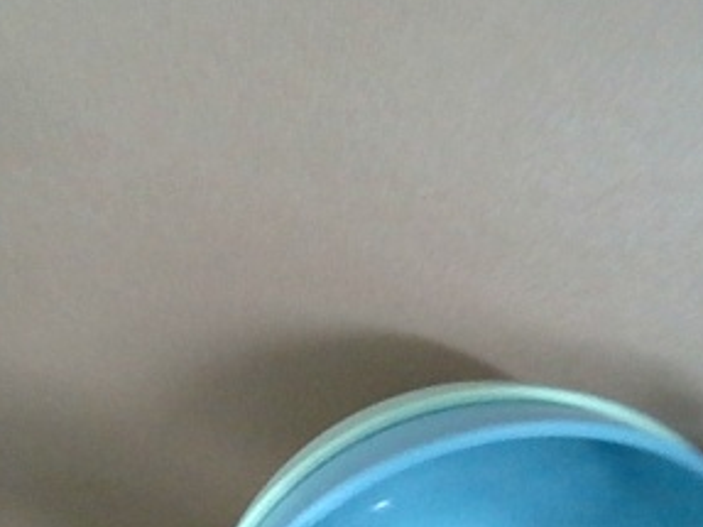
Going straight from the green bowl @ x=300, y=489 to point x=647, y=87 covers 13.6cm.
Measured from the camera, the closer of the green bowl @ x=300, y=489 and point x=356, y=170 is the green bowl @ x=300, y=489.
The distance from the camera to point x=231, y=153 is 23.0cm.
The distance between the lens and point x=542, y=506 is 22.5cm.
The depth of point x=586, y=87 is 23.7cm.
